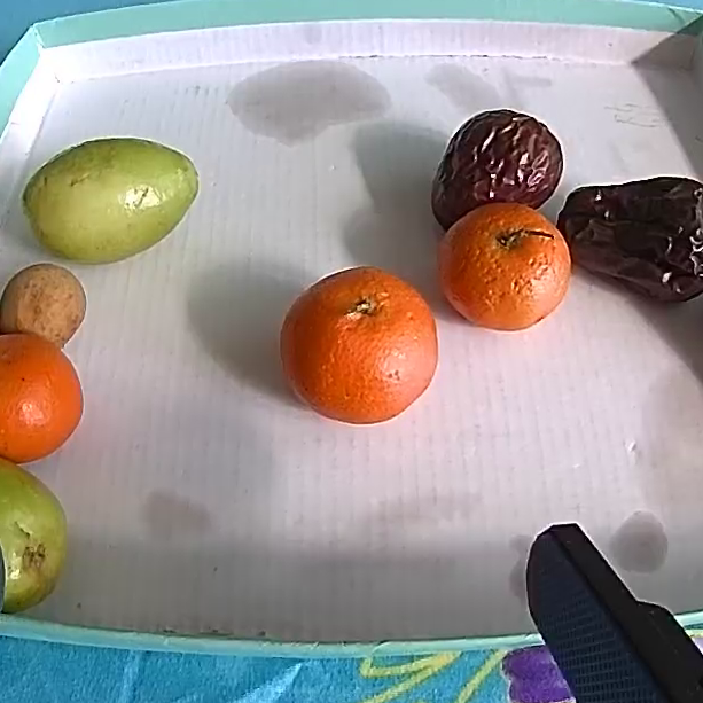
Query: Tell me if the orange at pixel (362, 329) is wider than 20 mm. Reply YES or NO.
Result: YES
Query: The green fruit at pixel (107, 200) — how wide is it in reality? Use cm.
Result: 5.0 cm
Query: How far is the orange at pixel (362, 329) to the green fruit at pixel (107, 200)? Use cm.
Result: 8.4 cm
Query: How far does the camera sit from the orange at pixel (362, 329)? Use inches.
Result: 6.3 in
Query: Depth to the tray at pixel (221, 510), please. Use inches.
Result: 6.8 in
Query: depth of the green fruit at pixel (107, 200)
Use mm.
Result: 194 mm
